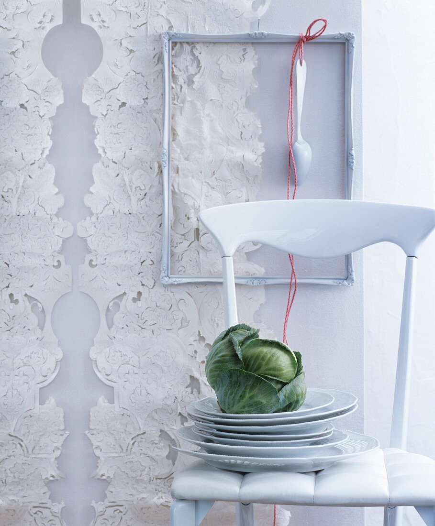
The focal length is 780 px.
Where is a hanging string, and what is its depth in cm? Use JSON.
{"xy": [292, 166], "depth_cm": 169.2}
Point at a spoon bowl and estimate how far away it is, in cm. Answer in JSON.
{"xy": [302, 159], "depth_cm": 166.4}
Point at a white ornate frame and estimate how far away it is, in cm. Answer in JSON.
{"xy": [166, 147], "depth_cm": 169.2}
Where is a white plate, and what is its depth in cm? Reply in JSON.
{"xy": [291, 462], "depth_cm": 120.1}
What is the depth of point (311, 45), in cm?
171.0
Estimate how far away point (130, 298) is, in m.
1.699
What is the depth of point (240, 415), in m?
1.236
